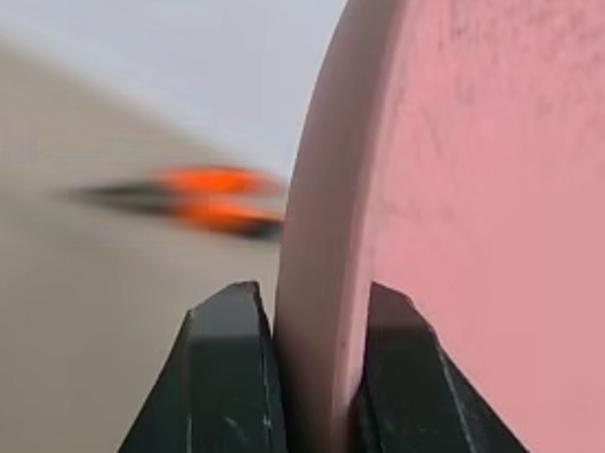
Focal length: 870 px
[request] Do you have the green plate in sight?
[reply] no
[request] Is the camera more than 70 mm away from pixel [542, 152]?
[reply] yes
